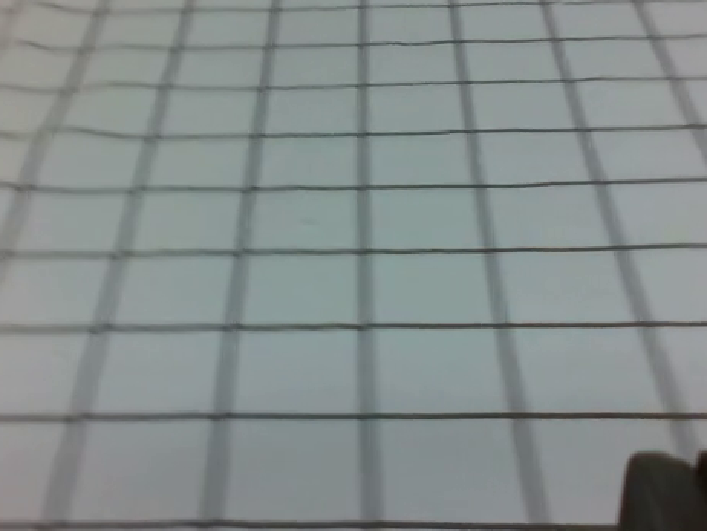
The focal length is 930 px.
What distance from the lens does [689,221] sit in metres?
0.395

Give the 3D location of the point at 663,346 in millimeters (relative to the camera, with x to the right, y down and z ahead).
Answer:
(113, 30, 345)

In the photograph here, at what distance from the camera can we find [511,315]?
0.356 meters

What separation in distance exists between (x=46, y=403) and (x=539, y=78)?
28.8cm

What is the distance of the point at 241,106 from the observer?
459mm

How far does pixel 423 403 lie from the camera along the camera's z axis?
12.88 inches

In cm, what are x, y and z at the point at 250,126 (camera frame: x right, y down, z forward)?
(-5.0, -6.7, 44.8)

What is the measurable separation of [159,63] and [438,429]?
0.879ft

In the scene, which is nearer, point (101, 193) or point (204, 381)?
point (204, 381)

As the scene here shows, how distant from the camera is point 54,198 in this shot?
0.410m

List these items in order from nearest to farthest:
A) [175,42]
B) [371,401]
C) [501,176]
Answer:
[371,401] < [501,176] < [175,42]

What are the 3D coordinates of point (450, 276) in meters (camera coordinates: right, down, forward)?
(0.039, 0.004, 0.373)

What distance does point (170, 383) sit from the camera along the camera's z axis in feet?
1.101

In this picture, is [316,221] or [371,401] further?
[316,221]

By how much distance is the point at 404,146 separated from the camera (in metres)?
0.435

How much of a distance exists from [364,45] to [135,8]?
0.137 m

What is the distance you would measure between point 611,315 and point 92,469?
0.197m

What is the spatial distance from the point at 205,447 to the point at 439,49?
26.9 centimetres

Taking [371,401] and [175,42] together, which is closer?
[371,401]

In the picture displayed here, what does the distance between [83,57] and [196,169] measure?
11.9 cm

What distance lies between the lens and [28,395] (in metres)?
0.332

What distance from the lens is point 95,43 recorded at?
502 millimetres

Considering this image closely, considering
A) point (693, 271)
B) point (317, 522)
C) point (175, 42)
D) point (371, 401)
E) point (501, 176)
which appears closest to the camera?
point (317, 522)
